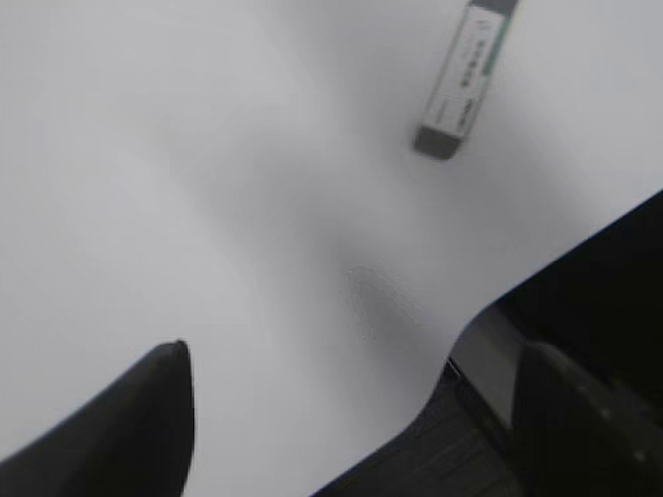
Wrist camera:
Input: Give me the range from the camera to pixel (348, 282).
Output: About 25 cm
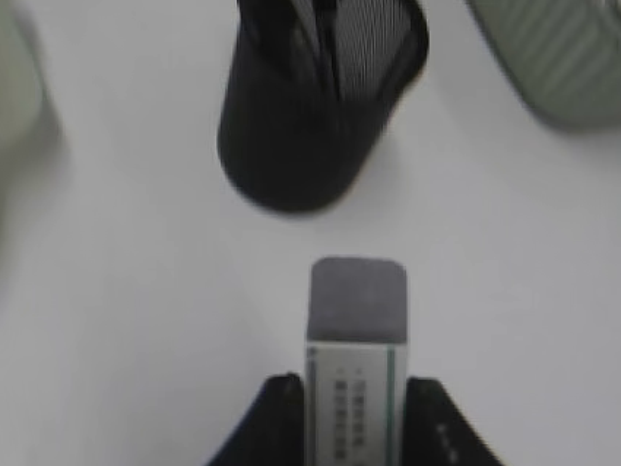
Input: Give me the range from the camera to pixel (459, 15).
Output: About 44 cm
